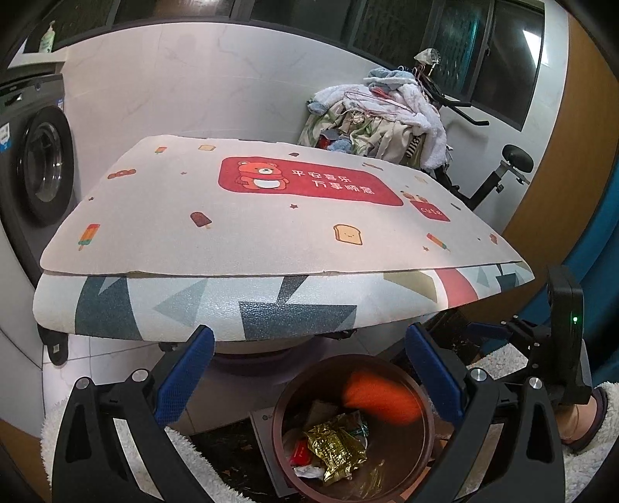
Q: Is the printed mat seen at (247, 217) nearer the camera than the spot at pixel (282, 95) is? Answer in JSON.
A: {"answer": true}
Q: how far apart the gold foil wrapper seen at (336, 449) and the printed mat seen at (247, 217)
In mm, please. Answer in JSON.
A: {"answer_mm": 442}
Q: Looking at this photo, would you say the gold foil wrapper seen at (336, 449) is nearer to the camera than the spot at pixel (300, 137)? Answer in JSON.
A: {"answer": true}
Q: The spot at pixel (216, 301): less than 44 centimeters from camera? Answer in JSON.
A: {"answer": true}
